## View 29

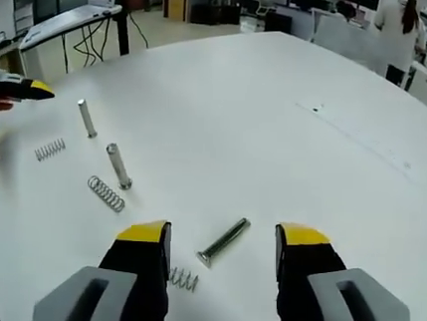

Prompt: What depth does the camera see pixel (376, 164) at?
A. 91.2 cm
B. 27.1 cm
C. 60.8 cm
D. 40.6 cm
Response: B

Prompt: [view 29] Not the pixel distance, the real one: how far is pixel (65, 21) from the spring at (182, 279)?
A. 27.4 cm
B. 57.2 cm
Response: B

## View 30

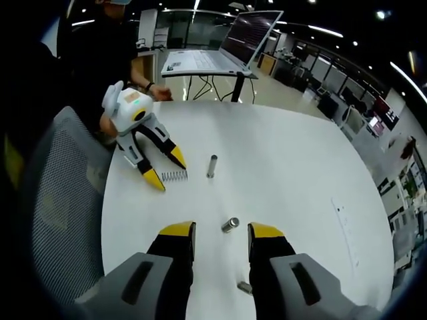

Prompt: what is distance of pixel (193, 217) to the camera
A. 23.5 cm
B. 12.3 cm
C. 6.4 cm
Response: A

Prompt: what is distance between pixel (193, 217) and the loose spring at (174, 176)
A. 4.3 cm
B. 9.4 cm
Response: B

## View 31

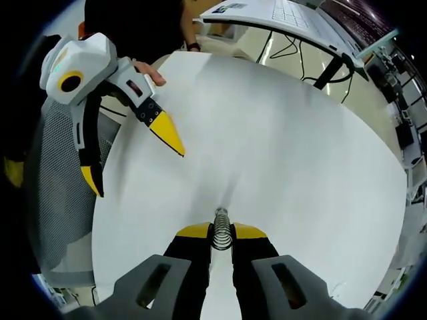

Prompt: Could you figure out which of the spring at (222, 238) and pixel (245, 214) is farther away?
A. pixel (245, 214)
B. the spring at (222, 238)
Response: A

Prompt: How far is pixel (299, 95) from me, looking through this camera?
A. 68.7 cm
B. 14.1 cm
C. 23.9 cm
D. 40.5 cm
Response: C

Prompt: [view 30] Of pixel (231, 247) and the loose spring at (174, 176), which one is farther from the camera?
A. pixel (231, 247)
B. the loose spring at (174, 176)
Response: B

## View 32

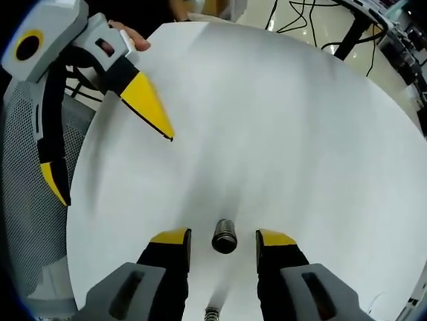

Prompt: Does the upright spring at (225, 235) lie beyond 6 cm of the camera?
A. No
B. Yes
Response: B

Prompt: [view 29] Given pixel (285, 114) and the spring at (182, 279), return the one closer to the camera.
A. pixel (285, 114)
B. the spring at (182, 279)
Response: B

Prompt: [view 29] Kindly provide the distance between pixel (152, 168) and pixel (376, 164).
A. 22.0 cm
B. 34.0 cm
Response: B

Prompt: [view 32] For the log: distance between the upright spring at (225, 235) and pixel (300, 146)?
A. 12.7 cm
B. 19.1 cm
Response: A

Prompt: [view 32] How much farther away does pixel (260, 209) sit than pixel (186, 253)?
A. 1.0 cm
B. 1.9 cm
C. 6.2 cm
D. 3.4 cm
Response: C

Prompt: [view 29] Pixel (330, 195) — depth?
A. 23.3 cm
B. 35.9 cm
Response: A

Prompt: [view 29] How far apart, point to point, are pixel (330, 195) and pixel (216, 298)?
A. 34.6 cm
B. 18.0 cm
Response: B

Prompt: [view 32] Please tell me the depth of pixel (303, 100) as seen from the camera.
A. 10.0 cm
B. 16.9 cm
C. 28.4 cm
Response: B

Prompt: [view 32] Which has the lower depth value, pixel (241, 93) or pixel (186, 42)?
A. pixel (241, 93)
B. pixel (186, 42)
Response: A

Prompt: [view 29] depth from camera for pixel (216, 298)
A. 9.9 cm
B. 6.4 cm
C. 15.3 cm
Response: C

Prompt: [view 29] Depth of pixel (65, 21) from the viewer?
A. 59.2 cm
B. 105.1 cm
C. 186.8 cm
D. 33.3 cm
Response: D

